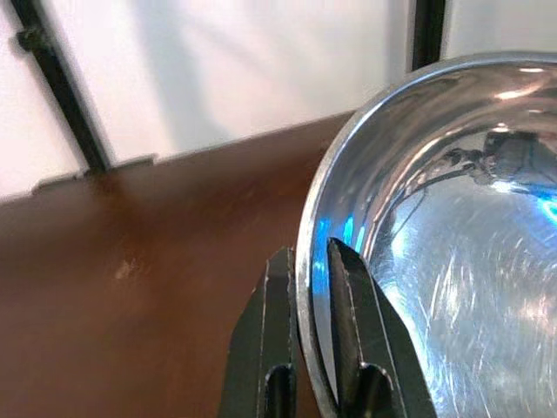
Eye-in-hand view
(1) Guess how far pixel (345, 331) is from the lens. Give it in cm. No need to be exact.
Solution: 7 centimetres
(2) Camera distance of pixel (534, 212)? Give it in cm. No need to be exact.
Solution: 14 centimetres
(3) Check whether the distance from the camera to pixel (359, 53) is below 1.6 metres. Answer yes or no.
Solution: Yes
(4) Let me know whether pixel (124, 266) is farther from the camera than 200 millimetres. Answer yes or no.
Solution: Yes
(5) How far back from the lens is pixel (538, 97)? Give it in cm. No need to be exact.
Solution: 14 centimetres
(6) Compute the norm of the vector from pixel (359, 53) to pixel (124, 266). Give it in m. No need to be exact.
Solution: 0.71 metres
